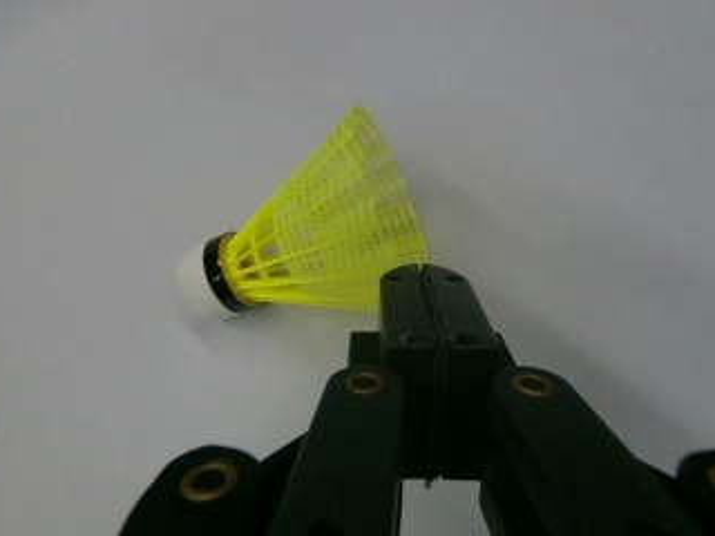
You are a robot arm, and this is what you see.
depth check: the point at <410, 43> vs the point at <503, 130>, which is farther
Answer in a sentence.

I think the point at <410, 43>.

The point at <155, 190> is how far from the camera? Measure in cm. Tell me briefly.

About 19.7 centimetres.

How far is the point at <7, 157> from where the picture was taken? Measure in cm. Tell me briefly.

21.7 centimetres or so.

depth of the point at <608, 110>
Measure in cm. Answer in a sentence.

The depth is 18.4 centimetres.

Depth of the point at <307, 407> from the viewer? Measure in cm. Answer in a sentence.

I'd estimate 15.1 centimetres.

what is distance of the point at <434, 490> to the camera
Measure in cm. Tell me briefly.

Approximately 13.5 centimetres.

Distance of the point at <434, 490> relative to the point at <608, 110>? Measure in cm. Tell me briefly.

Roughly 15.2 centimetres.

